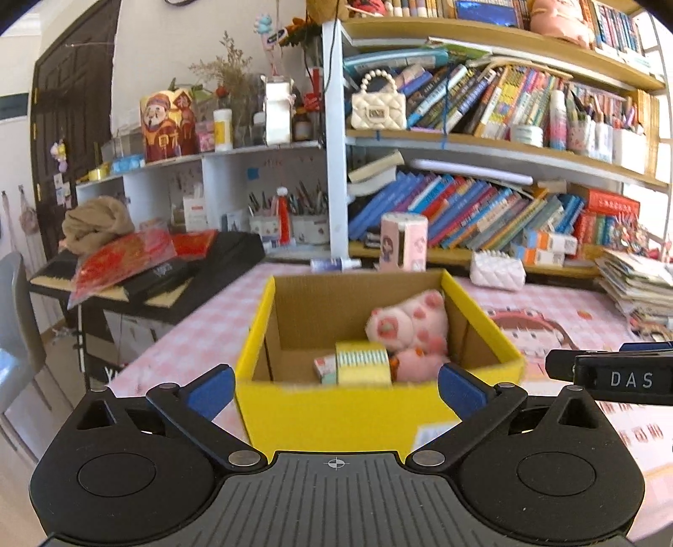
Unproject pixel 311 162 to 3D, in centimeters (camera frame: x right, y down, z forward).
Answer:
(-8.6, -41.2, 95.2)

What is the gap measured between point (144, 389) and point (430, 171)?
2.423ft

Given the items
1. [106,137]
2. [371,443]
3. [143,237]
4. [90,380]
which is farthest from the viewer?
[106,137]

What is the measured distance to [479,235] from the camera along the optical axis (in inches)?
29.01

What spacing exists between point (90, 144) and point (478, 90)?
1755 mm

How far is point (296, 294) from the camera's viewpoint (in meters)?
0.41

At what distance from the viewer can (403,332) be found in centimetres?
36.4

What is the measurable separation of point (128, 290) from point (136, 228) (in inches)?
22.27

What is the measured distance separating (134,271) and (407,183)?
70.7 centimetres

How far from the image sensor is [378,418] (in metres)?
0.23

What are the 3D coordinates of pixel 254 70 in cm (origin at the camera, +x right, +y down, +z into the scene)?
(-25.5, -66.7, 75.6)

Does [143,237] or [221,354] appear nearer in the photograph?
[221,354]

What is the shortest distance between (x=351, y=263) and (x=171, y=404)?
660mm

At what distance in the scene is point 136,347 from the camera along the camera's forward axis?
1.18 metres

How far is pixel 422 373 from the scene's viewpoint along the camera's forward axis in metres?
0.33

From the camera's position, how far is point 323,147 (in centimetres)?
65.7

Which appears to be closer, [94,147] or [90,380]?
[90,380]

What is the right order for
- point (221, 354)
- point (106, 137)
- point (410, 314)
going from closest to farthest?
point (410, 314), point (221, 354), point (106, 137)

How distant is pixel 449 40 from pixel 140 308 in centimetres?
87.9

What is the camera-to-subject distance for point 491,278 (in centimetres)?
61.1

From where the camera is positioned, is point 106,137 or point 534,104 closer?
point 534,104

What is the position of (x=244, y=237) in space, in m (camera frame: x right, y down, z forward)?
(-0.249, -0.142, 0.800)

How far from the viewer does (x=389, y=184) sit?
2.438 ft
